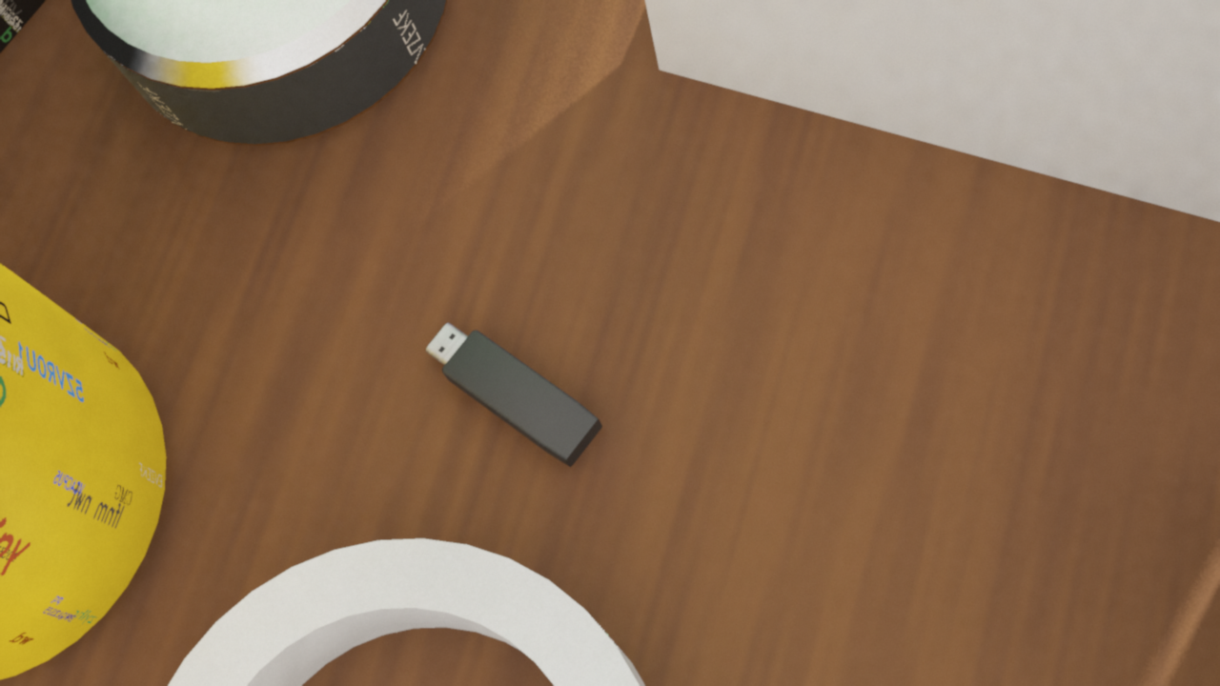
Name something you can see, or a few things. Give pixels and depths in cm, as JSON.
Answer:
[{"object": "plug", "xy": [515, 393], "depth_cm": 30.7}]

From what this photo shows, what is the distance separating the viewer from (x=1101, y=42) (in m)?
0.263

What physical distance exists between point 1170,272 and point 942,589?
0.084m

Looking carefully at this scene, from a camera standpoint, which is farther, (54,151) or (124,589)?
(54,151)

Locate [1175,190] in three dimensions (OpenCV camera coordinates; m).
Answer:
(0.118, -0.032, 0.300)

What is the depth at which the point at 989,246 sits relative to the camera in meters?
0.311

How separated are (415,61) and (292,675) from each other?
0.470 feet

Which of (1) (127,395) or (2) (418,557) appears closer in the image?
(2) (418,557)

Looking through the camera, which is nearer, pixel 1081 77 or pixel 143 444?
pixel 1081 77

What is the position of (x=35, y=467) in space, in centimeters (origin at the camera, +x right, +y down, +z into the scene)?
(-10.4, 2.3, 26.2)

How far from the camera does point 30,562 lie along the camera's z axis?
27.1 centimetres

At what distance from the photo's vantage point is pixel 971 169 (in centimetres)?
31.8

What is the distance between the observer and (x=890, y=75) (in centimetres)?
30.1

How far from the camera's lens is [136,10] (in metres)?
0.320

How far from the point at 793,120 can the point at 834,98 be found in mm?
12

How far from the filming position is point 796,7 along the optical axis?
11.42 inches

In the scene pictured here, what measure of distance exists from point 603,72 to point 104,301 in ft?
0.421

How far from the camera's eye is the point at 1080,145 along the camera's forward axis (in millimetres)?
298
